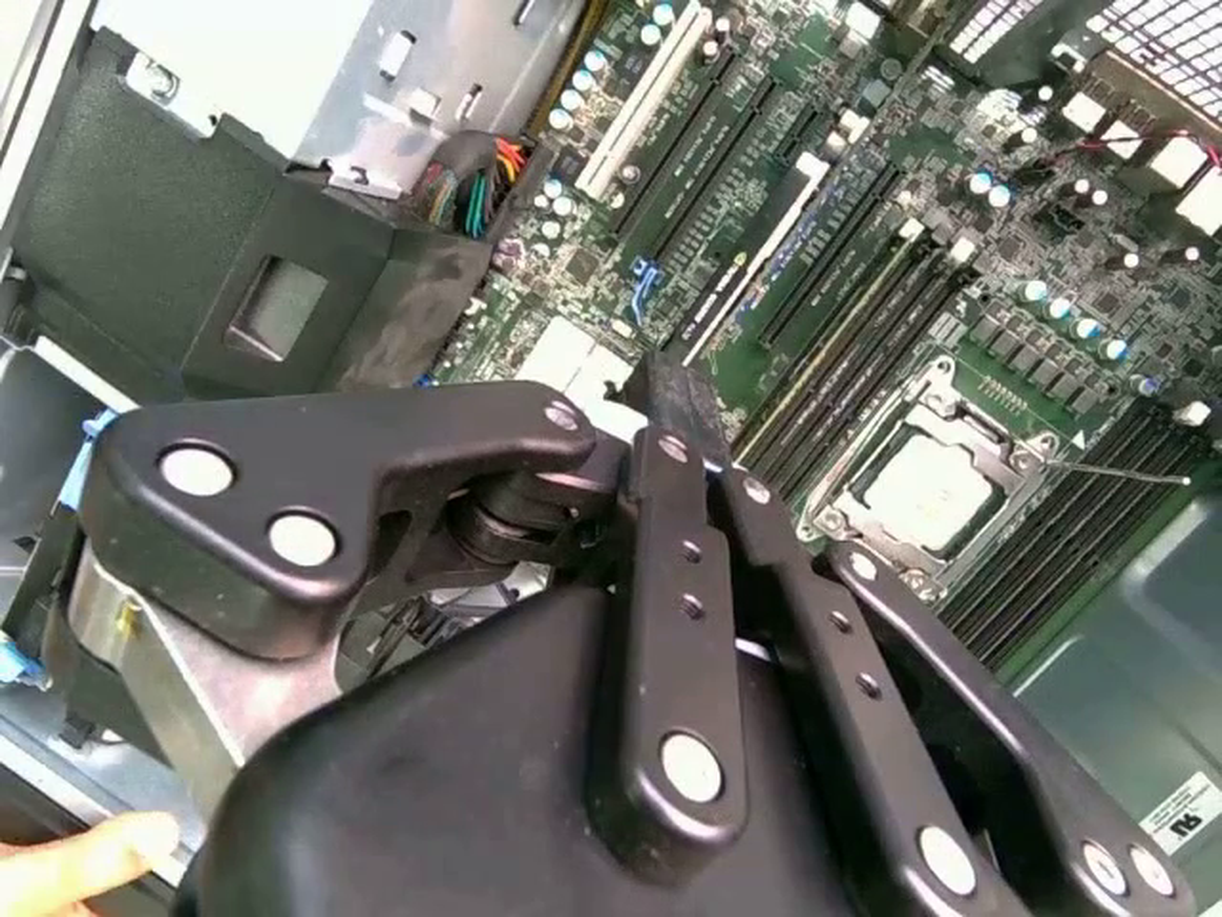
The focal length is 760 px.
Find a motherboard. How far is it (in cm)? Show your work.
Pixel: (940, 285)
Opposite edges: (541, 116), (1210, 446)
Size in pixels = sqrt((1210 - 541)**2 + (446 - 116)**2) = 746 px
Physical size ~ 31.2 cm
Depth = focal length * physical size / size in pixels = 760 * 31.2 / 746 = 31.8 cm
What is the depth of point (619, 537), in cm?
9.9
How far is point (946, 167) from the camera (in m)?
0.305
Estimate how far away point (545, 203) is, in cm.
32.8
